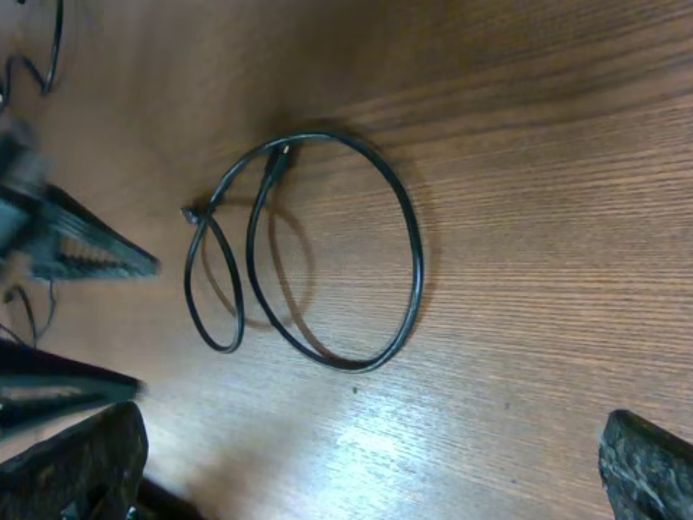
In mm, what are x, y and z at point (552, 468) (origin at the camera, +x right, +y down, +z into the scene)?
(99, 100, 218)

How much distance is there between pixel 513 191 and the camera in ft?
0.69

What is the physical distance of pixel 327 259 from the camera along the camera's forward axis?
302 mm

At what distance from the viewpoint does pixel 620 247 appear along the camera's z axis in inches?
7.20

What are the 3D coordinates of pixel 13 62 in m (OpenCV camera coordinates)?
(-0.453, -0.269, 0.665)

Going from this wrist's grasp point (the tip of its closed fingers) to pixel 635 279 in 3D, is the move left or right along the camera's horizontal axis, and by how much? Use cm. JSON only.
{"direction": "right", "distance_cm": 11.1}

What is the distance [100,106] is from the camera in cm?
49.9

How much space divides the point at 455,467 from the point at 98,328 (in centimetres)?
50.8

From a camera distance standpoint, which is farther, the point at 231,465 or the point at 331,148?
the point at 231,465

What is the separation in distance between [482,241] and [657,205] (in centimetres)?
7.6

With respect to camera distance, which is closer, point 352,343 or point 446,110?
point 446,110

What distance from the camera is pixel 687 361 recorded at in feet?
0.57

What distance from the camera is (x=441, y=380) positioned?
0.26 metres

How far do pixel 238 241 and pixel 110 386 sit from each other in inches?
6.03

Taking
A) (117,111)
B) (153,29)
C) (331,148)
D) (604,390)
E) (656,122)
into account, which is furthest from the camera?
(117,111)

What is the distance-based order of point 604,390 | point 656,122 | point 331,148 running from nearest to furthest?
point 656,122 → point 604,390 → point 331,148

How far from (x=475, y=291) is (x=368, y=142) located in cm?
10.2

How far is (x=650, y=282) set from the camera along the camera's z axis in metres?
0.18

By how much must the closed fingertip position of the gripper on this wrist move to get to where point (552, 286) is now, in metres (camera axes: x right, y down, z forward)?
(0.086, -0.023, 0.110)

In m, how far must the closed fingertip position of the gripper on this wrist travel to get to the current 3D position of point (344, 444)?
0.24

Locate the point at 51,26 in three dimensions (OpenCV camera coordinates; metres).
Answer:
(-0.338, -0.268, 0.556)

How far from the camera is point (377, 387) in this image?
0.29 m

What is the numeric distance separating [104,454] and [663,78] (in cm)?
20.4

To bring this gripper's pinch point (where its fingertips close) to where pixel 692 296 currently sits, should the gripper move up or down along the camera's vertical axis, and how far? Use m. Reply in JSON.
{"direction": "up", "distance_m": 0.021}

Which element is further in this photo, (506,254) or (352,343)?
(352,343)

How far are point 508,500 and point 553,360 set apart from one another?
8.4 cm

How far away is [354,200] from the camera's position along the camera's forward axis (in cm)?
27.8
